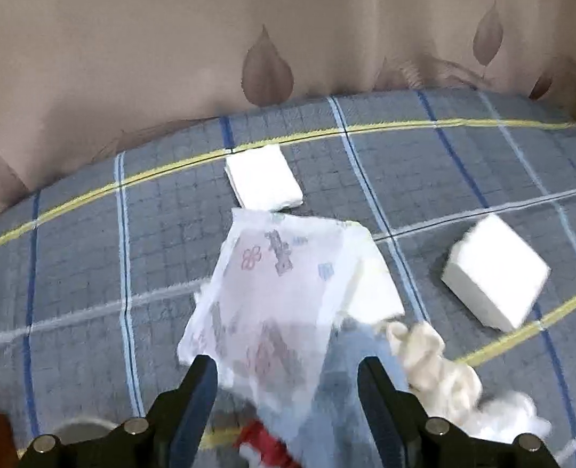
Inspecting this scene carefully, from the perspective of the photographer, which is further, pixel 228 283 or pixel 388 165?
pixel 388 165

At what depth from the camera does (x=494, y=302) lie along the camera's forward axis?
18.4 cm

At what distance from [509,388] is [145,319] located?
0.886 ft

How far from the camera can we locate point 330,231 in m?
0.161

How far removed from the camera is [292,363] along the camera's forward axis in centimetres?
13.3

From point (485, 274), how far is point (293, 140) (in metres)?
0.193

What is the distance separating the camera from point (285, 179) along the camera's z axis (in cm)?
25.3

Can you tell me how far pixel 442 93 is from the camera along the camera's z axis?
1.075ft

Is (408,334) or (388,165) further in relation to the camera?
(388,165)

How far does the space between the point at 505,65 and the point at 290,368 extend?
1.452 ft

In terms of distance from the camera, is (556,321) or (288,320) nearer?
(288,320)

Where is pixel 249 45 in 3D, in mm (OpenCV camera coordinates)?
(-32, -162, 246)

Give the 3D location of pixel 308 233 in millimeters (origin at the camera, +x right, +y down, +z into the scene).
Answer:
(10, 0, 163)

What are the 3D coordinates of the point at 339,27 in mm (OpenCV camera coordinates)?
(45, -184, 245)

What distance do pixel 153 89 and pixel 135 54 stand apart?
0.131ft

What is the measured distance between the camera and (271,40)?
24.5cm

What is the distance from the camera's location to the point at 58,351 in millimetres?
199

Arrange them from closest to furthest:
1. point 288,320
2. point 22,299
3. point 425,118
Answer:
point 288,320 < point 22,299 < point 425,118

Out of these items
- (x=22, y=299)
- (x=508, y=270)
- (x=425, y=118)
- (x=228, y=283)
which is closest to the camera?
(x=228, y=283)

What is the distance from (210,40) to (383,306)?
243 millimetres

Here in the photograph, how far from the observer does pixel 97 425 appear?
171 millimetres

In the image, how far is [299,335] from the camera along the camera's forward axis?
13.8cm

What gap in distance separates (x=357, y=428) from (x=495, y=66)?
1.426ft
